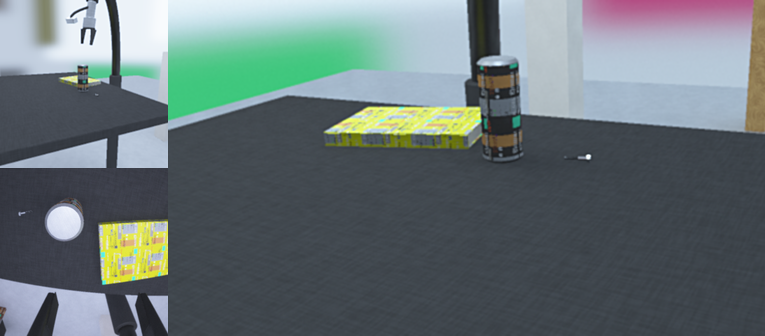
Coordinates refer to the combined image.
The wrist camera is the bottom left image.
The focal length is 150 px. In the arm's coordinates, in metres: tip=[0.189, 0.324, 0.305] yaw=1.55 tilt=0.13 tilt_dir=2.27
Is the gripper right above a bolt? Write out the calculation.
Bolt: at (21, 213)
Spot straight below the gripper: (85, 228)
Offset right in the picture ≈ -0.145 m
Offset up in the picture ≈ 0.043 m
Picture right, in the arm's axes = (cos(yaw), sin(yaw)) = (cos(1.55), sin(1.55)) = (0.021, 1.000)
Picture up, in the arm's axes = (-sin(yaw), cos(yaw)) = (-1.000, 0.021)
Move = offset right × picture right + offset up × picture up = -0.145 × (0.021, 1.000) + 0.043 × (-1.000, 0.021) = (-0.046, -0.144) m
Goal = tip + move = (0.189, 0.324) + (-0.046, -0.144) = (0.143, 0.180) m
Length of the move = √((-0.046)² + (-0.144)²) = 0.151 m
Lined up (within 0.02 m)? 0.151 ≥ 0.02, so no
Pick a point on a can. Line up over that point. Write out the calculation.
Can: at (65, 219)
Spot straight below the gripper: (85, 228)
Offset right in the picture ≈ -0.032 m
Offset up in the picture ≈ 0.048 m
Picture right, in the arm's axes = (cos(yaw), sin(yaw)) = (cos(1.55), sin(1.55)) = (0.021, 1.000)
Picture up, in the arm's axes = (-sin(yaw), cos(yaw)) = (-1.000, 0.021)
Move = offset right × picture right + offset up × picture up = -0.032 × (0.021, 1.000) + 0.048 × (-1.000, 0.021) = (-0.049, -0.031) m
Goal = tip + move = (0.189, 0.324) + (-0.049, -0.031) = (0.140, 0.293) m
Length of the move = √((-0.049)² + (-0.031)²) = 0.058 m
Lined up before the move (within 0.02 m)? 0.058 ≥ 0.02, so no
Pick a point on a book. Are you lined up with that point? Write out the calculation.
Book: at (140, 248)
Spot straight below the gripper: (85, 228)
Offset right in the picture ≈ 0.130 m
Offset up in the picture ≈ -0.045 m
Picture right, in the arm's axes = (cos(yaw), sin(yaw)) = (cos(1.55), sin(1.55)) = (0.021, 1.000)
Picture up, in the arm's axes = (-sin(yaw), cos(yaw)) = (-1.000, 0.021)
Move = offset right × picture right + offset up × picture up = 0.130 × (0.021, 1.000) + (-0.045) × (-1.000, 0.021) = (0.048, 0.129) m
Goal = tip + move = (0.189, 0.324) + (0.048, 0.129) = (0.237, 0.453) m
Length of the move = √(0.048² + 0.129²) = 0.138 m
Lined up (within 0.02 m)? 0.138 ≥ 0.02, so no
